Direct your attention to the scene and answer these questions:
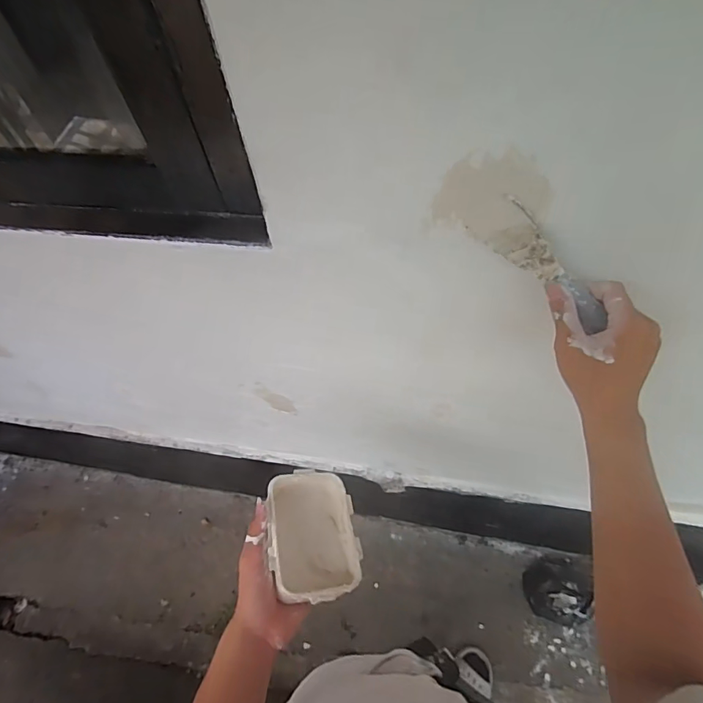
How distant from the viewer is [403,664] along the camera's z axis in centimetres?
49.7

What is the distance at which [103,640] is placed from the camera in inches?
52.37

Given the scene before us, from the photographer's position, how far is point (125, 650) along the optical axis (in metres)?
1.310

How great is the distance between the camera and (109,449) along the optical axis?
5.076 feet

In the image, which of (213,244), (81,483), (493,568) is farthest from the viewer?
(81,483)

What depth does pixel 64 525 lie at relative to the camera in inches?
59.44

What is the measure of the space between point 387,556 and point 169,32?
1.434 metres

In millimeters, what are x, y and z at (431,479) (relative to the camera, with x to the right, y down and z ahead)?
(191, 307, 1089)

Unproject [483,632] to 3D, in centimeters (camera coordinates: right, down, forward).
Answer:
(38.3, 81.3, 131.6)

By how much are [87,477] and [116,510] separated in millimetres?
161

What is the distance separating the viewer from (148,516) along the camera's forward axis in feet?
5.050

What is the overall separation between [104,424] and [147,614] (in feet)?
2.008

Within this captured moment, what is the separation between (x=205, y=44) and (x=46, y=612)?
5.555ft

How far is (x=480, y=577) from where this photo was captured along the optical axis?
1.394 m

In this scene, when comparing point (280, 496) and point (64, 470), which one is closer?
point (280, 496)

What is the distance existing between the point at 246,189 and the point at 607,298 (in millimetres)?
361

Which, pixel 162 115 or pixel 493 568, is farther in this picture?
pixel 493 568

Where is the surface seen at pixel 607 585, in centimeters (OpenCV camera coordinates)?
(22.4, 20.6, 39.9)

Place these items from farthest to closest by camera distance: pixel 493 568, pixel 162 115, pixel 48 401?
pixel 493 568 → pixel 48 401 → pixel 162 115

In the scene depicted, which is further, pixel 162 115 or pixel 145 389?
pixel 145 389

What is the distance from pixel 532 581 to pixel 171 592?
1098 mm

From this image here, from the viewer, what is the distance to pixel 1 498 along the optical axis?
1.556 meters

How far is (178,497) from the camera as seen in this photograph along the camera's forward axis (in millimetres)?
1567
